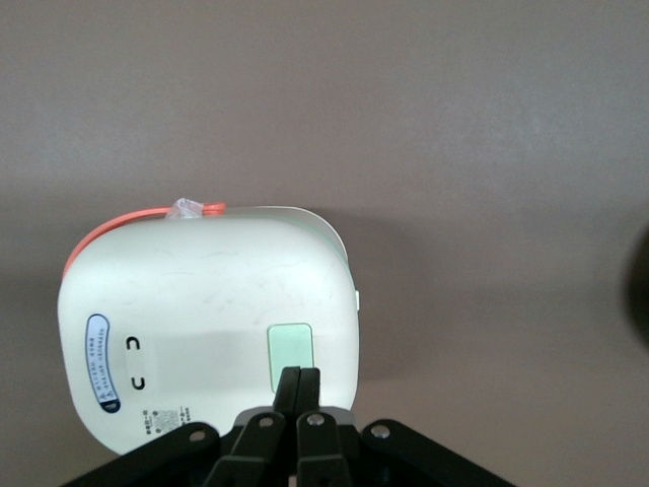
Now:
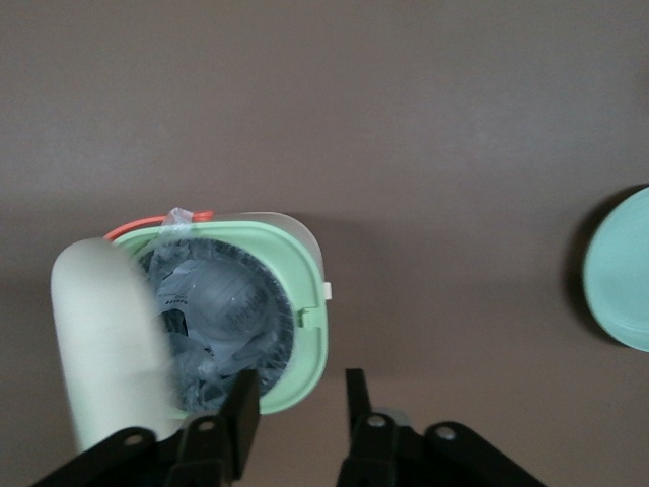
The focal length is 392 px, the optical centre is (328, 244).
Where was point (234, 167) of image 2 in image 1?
[250, 154]
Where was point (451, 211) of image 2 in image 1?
[498, 210]
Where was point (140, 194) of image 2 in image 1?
[143, 182]
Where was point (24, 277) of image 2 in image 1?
[13, 272]
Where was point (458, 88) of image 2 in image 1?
[512, 67]
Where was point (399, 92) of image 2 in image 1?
[442, 70]
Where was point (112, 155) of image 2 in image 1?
[111, 137]
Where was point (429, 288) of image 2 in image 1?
[468, 297]
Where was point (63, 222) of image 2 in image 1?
[56, 212]
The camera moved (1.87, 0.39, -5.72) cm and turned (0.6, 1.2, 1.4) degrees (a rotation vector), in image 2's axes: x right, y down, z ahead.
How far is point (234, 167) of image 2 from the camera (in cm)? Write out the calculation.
Same point in image 1: (250, 154)
Lens distortion: small
Corrected for the turn = (250, 154) rotated by (-0.6, -1.2, -1.4) degrees = (239, 160)
Shift in y = 160 − 167 = -7 px, too small to triangulate
Estimated depth ≈ 45.0 cm
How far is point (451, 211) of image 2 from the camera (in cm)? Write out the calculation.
Same point in image 1: (498, 210)
Lens distortion: small
Corrected for the turn = (498, 210) rotated by (-0.6, -1.2, -1.4) degrees = (487, 210)
Shift in x = 487 − 451 = 36 px
Pixels from centre = 487 − 328 = 159 px
Depth = (focal length × move right − pixels from centre × move ahead) / shift = (392 × 1.87 − 159 × (-5.72)) / 36 = (733.04 − (-909.48)) / 36 = 1642.52 / 36 = 45.6 cm
